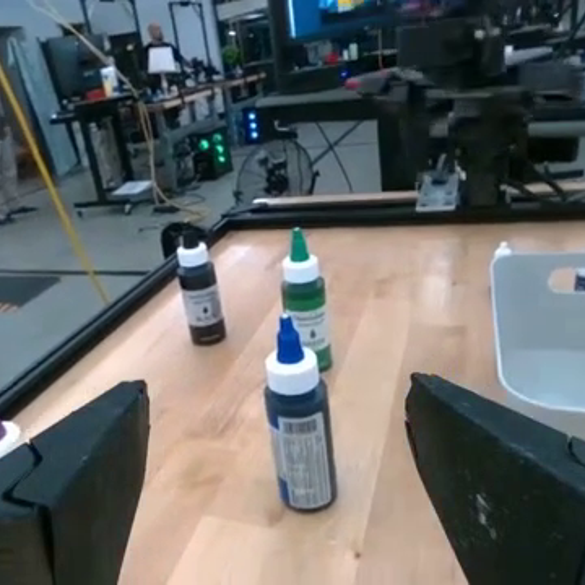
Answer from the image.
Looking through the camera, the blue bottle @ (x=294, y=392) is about 0.27 m away.
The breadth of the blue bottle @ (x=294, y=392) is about 0.03 m.
